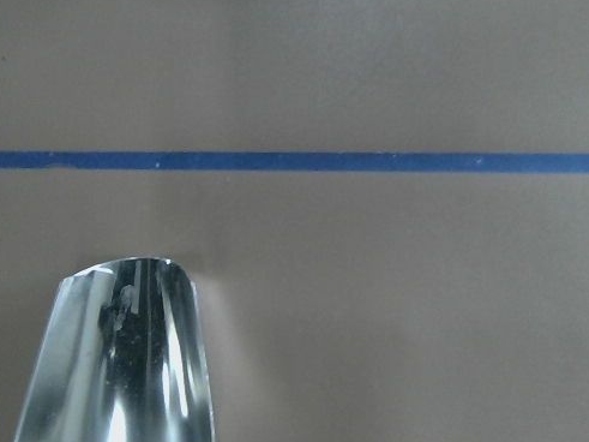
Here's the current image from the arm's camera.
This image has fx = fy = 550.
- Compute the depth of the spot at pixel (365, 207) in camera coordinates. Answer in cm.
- 29.3 cm
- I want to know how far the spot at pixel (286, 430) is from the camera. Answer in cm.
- 28.8 cm
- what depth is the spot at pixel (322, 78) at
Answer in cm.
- 29.8 cm
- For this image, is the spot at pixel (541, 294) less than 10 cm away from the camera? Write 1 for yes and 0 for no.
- 0
